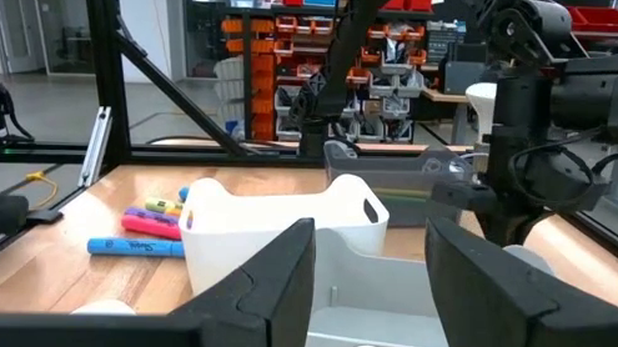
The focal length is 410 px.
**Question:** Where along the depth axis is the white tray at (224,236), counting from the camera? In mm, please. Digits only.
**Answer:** 363

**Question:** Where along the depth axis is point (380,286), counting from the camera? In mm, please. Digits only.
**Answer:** 384

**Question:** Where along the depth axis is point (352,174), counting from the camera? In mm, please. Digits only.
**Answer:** 526

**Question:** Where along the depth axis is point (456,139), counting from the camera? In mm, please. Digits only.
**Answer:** 2559

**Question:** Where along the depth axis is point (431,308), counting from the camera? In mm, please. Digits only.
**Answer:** 377

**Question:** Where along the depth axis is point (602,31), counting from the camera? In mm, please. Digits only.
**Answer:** 3489

